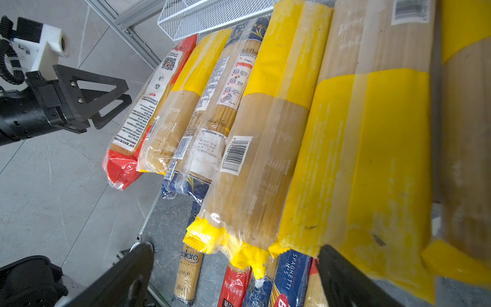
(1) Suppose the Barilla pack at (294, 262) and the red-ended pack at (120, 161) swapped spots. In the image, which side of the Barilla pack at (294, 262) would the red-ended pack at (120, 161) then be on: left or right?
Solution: right
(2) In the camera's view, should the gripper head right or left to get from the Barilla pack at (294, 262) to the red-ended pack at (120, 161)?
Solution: left
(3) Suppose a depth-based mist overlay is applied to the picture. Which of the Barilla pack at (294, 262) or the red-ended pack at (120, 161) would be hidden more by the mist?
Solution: the Barilla pack
